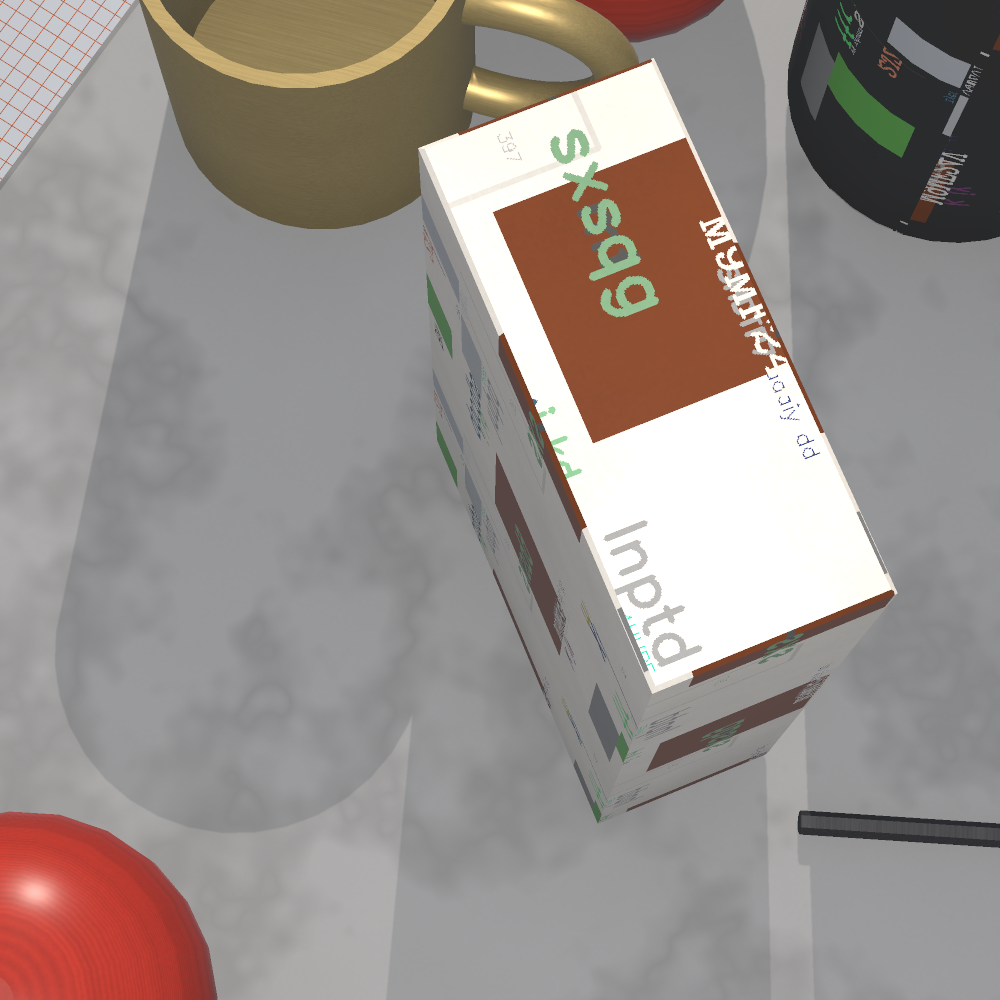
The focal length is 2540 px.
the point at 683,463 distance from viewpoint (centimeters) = 37.5
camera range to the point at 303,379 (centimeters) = 56.2
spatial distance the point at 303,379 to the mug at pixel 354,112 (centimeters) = 7.6
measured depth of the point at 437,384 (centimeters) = 50.6
